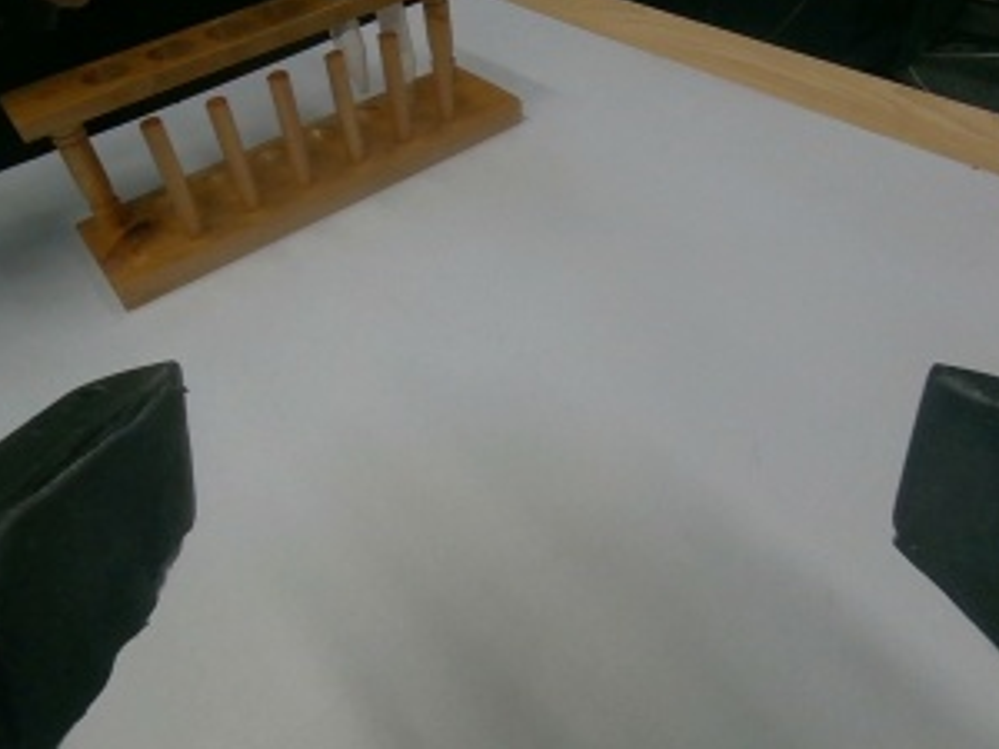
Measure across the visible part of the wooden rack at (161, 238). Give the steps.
Physical span ≈ 20.2 cm
Edge pixels: (85, 195), (455, 62)
Apparent span = √((455 - 85)² + (195 - 62)²) = 393 px
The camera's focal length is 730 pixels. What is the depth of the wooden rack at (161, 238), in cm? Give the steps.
Depth = focal length × physical span / apparent span = 730 × 20.2 / 393 = 37.5 cm
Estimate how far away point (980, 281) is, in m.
0.298
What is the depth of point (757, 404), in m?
0.266
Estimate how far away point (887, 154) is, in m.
0.366
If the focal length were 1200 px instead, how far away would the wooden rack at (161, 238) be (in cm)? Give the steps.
Depth = focal length × physical span / apparent span = 1200 × 20.2 / 393 = 61.7 cm
